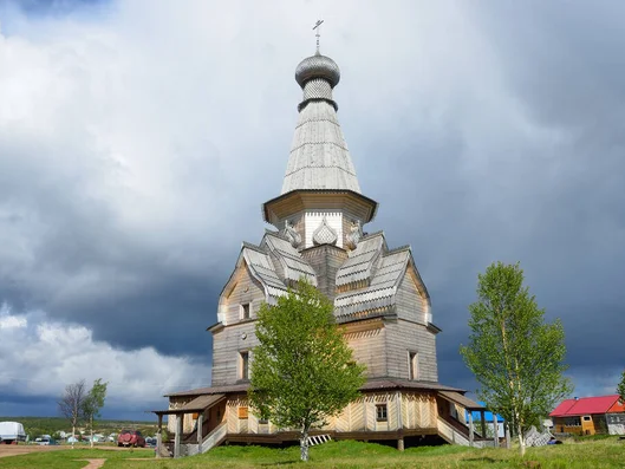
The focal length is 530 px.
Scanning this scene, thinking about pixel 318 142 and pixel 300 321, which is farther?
pixel 318 142

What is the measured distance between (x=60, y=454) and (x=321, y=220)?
20674 millimetres

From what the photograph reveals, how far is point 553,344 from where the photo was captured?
64.5 feet

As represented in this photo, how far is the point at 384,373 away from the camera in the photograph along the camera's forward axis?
28151 mm

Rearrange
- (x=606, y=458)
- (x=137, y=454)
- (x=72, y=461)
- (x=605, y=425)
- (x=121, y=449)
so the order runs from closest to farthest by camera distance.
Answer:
(x=606, y=458), (x=72, y=461), (x=137, y=454), (x=121, y=449), (x=605, y=425)

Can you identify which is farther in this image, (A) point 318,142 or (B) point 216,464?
(A) point 318,142

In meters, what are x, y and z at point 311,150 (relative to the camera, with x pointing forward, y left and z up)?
(39.22, 0.09, 6.23)

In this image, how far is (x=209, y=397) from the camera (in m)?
29.5

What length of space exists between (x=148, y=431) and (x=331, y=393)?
2683 inches

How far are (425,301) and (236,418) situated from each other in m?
13.4

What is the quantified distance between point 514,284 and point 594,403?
52479 mm

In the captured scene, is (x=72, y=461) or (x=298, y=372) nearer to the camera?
(x=298, y=372)

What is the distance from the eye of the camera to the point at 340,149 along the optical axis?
130 ft

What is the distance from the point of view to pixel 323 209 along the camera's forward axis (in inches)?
1441

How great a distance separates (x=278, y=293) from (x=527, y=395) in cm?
1507

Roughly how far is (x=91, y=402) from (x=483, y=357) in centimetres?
3725

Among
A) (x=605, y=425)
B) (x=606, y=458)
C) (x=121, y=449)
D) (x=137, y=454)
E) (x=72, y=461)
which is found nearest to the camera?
(x=606, y=458)

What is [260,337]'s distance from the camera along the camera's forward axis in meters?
21.6

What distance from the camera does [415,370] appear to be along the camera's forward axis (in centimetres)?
3056

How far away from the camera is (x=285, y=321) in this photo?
2130cm

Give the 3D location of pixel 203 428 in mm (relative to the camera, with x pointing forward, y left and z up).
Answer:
(30004, 6165, -10993)

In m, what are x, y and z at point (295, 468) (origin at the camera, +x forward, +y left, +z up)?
(18.32, 0.57, -8.11)

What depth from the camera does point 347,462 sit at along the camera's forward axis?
19243 millimetres
